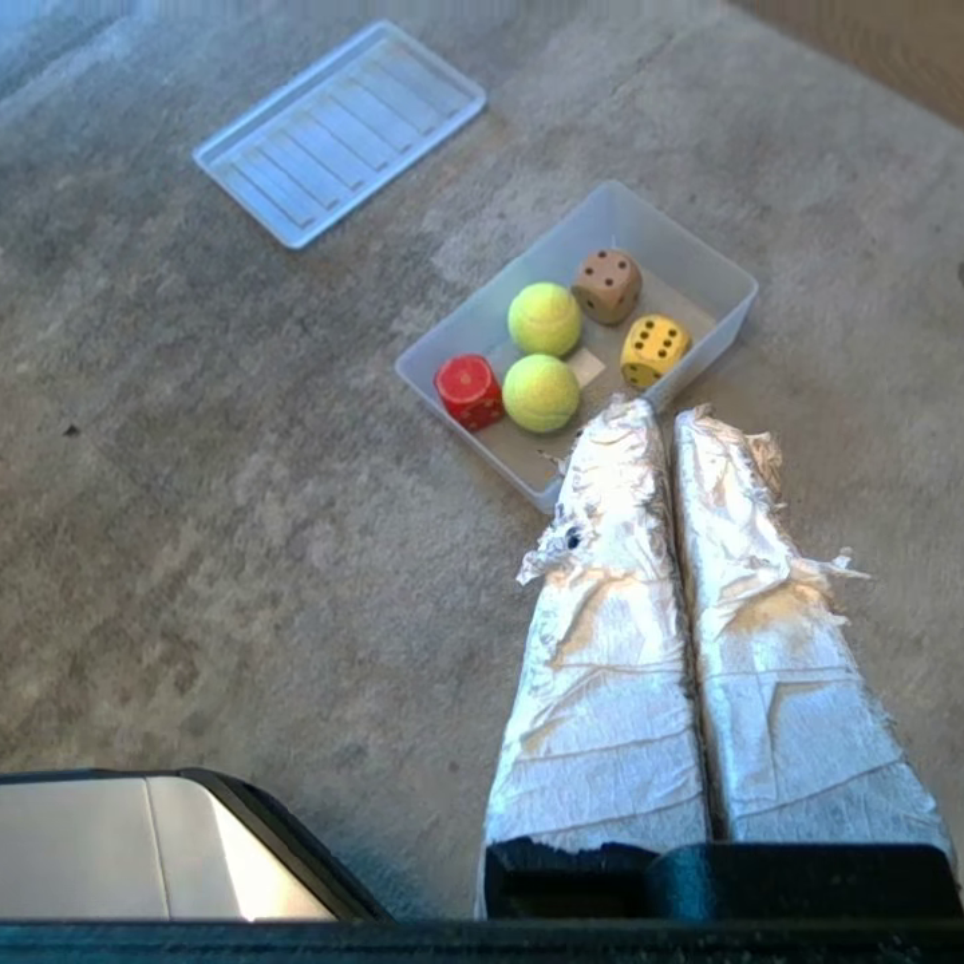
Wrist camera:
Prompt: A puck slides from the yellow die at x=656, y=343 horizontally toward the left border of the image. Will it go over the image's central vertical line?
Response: yes

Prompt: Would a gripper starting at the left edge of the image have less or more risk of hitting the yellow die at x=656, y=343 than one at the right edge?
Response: less

